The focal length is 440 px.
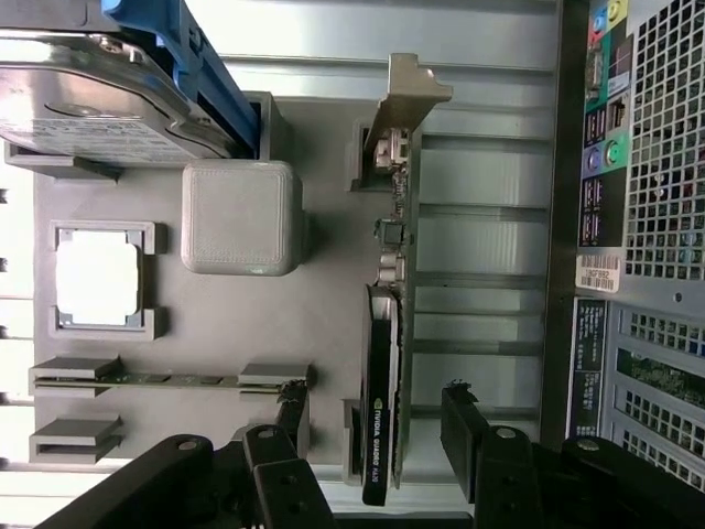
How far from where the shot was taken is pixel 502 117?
0.249m

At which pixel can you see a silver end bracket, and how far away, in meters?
[405,96], 0.129 meters

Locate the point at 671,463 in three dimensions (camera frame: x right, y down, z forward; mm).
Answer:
(143, 86, 191)

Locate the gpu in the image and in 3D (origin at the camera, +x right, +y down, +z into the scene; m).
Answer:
(382,376), at (0.013, 0.044, 0.178)

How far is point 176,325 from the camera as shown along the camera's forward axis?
0.814 feet

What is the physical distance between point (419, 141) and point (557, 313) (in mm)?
123

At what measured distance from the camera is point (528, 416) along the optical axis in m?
0.257

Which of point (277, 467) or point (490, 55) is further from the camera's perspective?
point (490, 55)

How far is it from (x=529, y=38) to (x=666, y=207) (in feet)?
0.436

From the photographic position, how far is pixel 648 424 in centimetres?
20.5

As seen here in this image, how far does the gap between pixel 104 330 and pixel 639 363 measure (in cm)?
27.9

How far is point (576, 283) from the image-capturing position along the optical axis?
0.236 meters

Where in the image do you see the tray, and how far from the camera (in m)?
(324, 320), 0.250 m

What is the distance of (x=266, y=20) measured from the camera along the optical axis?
246mm

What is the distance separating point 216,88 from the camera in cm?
14.7

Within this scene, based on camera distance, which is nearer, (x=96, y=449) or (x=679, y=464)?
(x=679, y=464)

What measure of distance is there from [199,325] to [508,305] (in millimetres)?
180

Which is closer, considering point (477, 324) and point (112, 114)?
point (112, 114)

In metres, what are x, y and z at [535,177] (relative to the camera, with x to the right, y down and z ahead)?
(0.107, -0.053, 0.250)

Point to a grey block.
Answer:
(242, 215)

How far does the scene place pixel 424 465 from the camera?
0.260 m
